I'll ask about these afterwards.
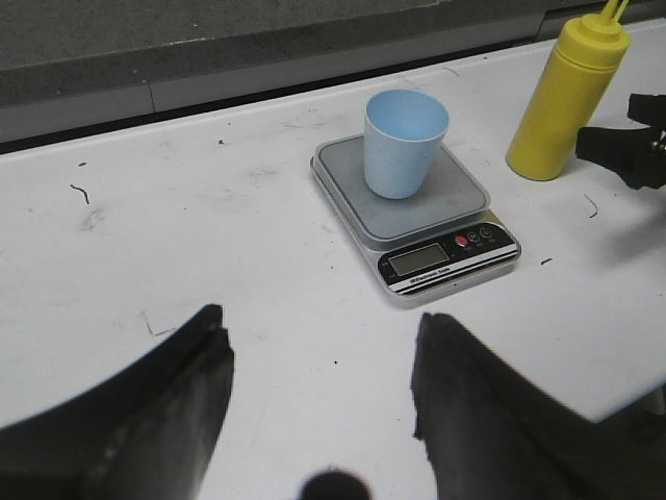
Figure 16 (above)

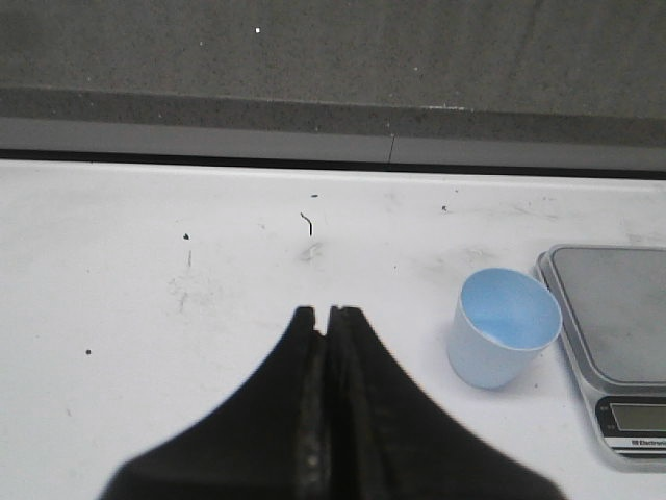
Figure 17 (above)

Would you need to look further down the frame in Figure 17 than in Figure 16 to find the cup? yes
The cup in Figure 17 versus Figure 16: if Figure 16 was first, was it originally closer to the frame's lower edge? no
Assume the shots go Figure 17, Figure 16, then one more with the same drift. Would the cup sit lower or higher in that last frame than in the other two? higher
